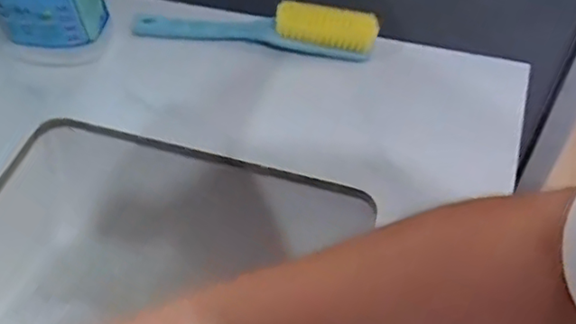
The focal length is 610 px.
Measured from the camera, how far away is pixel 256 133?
1.641ft

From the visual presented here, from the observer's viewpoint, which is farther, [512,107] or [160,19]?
[160,19]

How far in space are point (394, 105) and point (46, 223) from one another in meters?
0.322

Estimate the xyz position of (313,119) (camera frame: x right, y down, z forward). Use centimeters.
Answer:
(2.1, -3.4, 50.0)

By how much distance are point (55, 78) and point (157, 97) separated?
95 millimetres

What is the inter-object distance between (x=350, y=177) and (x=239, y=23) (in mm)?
198

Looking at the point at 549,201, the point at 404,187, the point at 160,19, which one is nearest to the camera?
the point at 549,201

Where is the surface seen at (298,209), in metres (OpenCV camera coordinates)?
(0.008, 0.039, 0.491)

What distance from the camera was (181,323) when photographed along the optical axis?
32.0cm

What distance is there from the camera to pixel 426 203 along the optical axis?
0.458m

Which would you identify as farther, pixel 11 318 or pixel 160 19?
pixel 160 19

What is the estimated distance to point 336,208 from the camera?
1.577 feet

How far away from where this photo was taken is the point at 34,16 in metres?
0.525

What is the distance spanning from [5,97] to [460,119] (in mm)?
384

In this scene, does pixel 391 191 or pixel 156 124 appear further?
pixel 156 124

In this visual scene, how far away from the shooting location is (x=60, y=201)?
54.1 centimetres

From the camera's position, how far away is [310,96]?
516 millimetres

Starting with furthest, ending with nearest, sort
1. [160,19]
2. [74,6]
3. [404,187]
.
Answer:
[160,19], [74,6], [404,187]

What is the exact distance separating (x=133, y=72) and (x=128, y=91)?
0.069 feet

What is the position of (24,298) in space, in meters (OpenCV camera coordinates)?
(-0.228, 0.118, 0.512)

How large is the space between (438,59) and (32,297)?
1.358 ft

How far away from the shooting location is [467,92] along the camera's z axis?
53.1cm

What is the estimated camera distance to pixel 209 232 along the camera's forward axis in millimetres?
505
